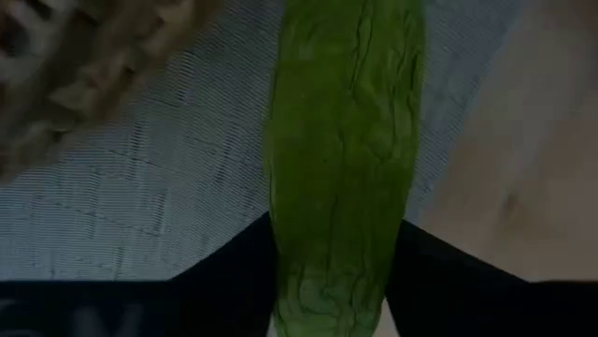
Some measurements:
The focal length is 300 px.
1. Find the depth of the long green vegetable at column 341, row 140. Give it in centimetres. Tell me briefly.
It's 7 centimetres away.
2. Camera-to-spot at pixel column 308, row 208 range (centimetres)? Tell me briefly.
Maybe 7 centimetres.
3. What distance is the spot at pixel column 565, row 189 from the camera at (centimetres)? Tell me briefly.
Approximately 10 centimetres.
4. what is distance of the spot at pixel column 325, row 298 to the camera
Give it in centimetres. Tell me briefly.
About 8 centimetres.
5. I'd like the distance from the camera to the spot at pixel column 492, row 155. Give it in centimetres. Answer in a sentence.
The spot at pixel column 492, row 155 sits about 10 centimetres away.
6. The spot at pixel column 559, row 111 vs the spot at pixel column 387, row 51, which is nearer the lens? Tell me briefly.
That's the spot at pixel column 387, row 51.
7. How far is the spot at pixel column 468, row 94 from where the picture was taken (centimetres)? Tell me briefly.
Somewhere near 10 centimetres.
